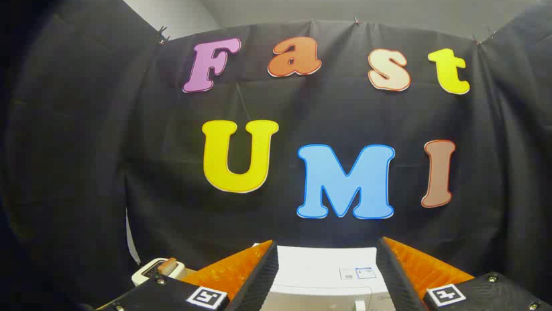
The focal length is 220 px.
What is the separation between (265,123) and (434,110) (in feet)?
2.195

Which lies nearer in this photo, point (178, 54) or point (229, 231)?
point (229, 231)

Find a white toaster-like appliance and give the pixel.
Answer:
[157,270]

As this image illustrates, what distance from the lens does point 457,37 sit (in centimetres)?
69.5

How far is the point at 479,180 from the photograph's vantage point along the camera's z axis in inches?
23.49

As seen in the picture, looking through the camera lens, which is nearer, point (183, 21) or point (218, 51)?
point (218, 51)

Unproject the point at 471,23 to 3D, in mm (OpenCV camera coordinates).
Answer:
(1764, -1533, 1081)

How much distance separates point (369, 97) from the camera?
2.445 ft

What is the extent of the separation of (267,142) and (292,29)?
2.075ft

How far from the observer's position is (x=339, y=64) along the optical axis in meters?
0.794

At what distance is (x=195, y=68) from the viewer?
36.17 inches

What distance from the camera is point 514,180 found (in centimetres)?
48.5

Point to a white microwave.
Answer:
(321, 301)

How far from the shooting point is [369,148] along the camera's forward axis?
714 millimetres

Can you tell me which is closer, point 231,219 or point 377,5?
point 231,219

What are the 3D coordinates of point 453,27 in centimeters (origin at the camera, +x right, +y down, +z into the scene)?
(164.8, -153.2, 128.0)

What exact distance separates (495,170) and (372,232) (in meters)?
0.617

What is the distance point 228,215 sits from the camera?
2.628 feet

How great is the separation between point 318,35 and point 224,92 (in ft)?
1.662
